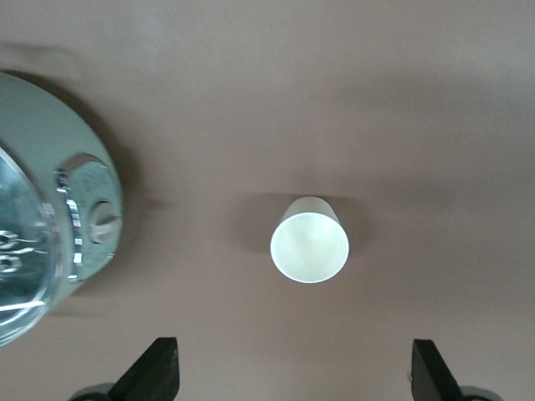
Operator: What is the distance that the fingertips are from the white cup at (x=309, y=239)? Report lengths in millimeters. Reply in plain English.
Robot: Measured from the fingertips, the white cup at (x=309, y=239) is 235 millimeters away.
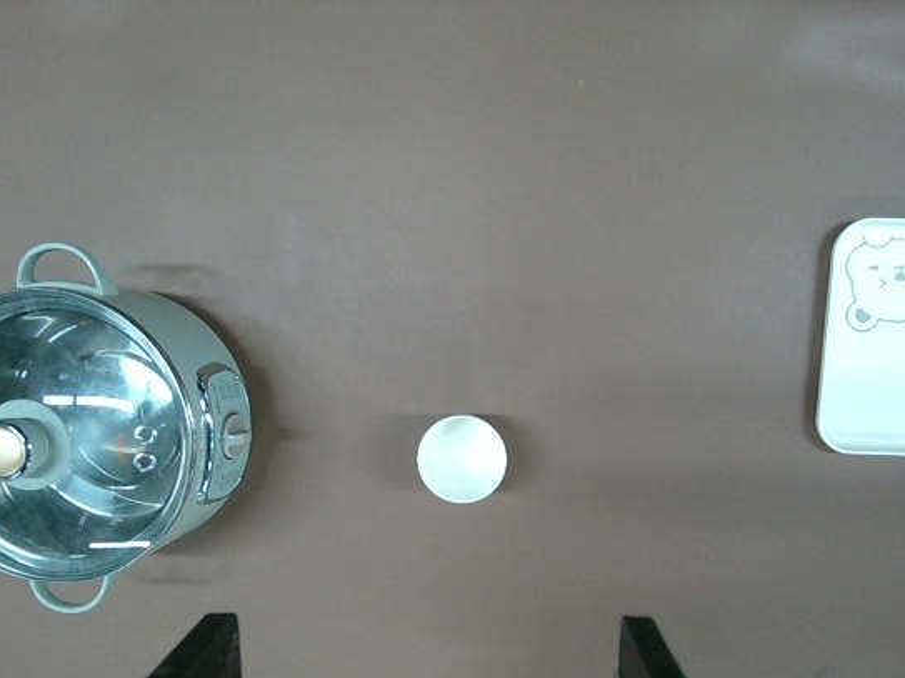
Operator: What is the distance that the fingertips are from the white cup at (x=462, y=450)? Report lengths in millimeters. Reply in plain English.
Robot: Measured from the fingertips, the white cup at (x=462, y=450) is 400 millimeters away.
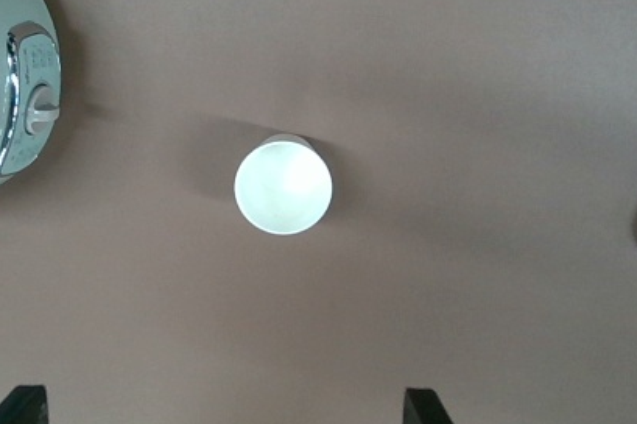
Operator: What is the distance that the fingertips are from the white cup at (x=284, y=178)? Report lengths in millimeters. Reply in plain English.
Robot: Measured from the fingertips, the white cup at (x=284, y=178) is 328 millimeters away.
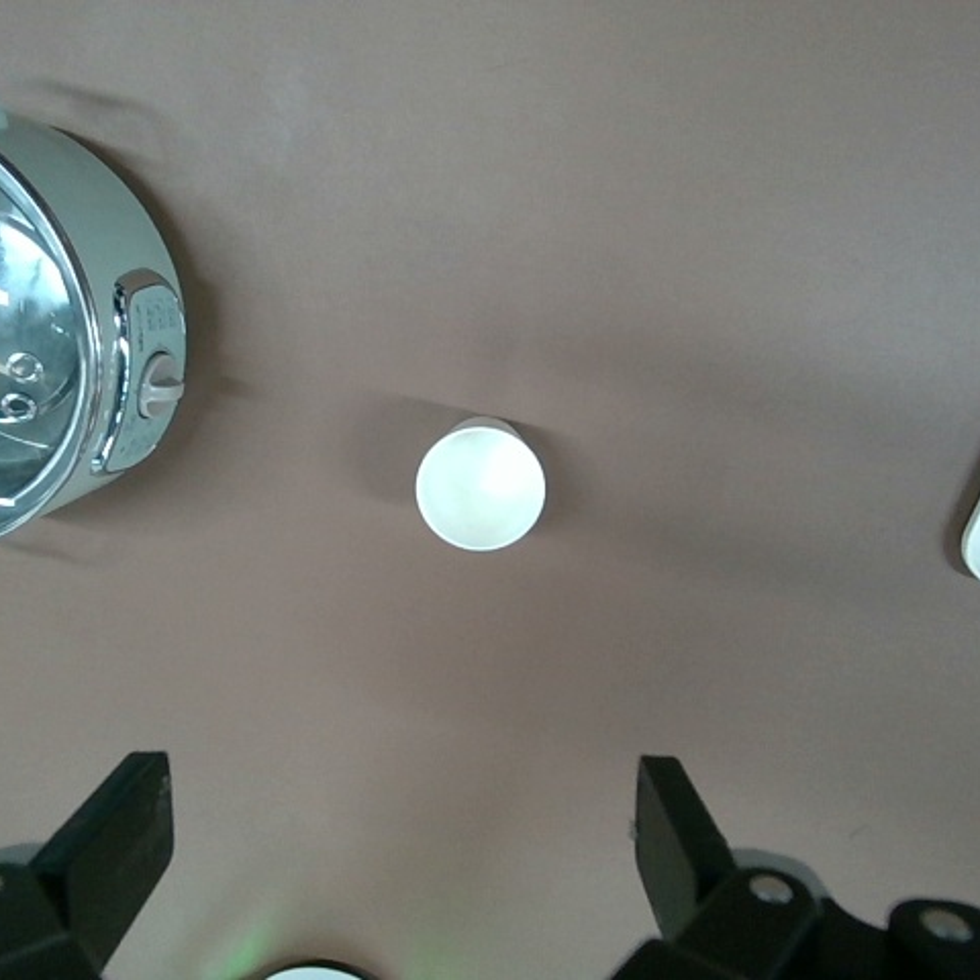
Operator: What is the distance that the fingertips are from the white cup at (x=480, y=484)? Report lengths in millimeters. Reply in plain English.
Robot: Measured from the fingertips, the white cup at (x=480, y=484) is 323 millimeters away.
